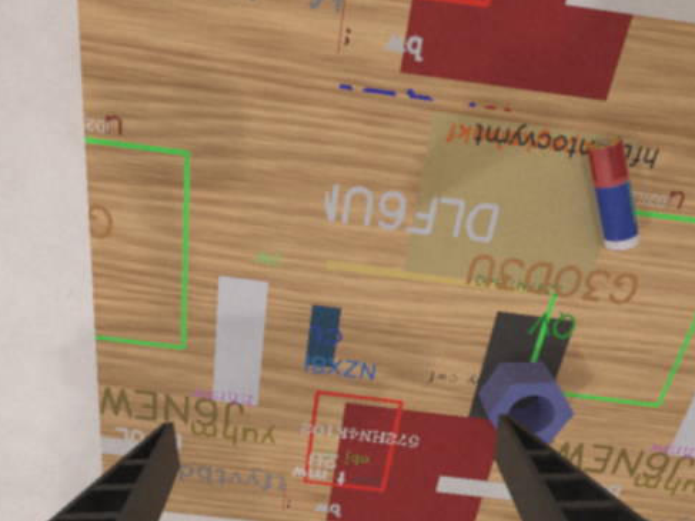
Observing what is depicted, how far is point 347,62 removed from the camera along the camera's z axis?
217 mm

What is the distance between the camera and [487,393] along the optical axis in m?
0.267

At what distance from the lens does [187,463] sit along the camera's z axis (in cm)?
29.1

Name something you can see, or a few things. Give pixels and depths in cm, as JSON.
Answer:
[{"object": "nut", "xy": [521, 384], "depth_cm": 25.0}, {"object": "battery", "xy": [614, 193], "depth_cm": 22.4}]

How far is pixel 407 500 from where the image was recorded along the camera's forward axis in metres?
0.302

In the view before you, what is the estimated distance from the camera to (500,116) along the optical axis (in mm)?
225

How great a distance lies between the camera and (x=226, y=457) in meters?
0.290

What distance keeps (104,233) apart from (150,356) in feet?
0.235

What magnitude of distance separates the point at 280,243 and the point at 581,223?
0.148 meters

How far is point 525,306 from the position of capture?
0.845ft

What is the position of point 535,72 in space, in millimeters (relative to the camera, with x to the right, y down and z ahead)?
(82, -82, 219)

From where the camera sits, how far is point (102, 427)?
11.10 inches

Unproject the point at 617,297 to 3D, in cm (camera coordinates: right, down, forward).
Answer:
(13.9, 1.9, 25.6)

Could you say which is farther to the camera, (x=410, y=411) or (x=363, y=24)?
(x=410, y=411)

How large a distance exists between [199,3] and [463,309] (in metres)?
0.189

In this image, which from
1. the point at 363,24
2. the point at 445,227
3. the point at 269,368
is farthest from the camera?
the point at 269,368

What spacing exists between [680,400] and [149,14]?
33.4 centimetres

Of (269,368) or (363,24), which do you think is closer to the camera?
(363,24)
